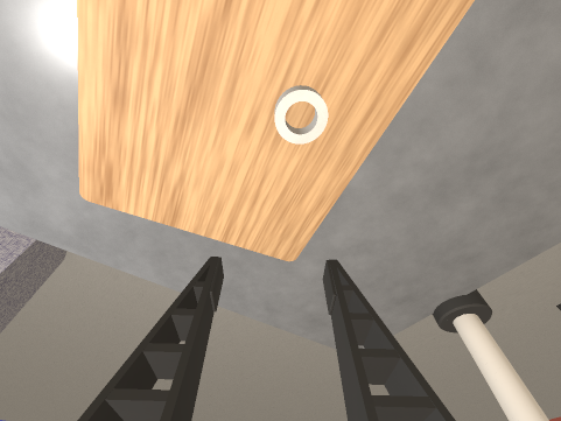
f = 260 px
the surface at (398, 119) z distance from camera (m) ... 0.28
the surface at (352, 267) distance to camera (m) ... 0.42
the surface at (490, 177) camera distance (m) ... 0.33
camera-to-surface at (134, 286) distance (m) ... 1.48
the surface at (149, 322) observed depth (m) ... 1.70
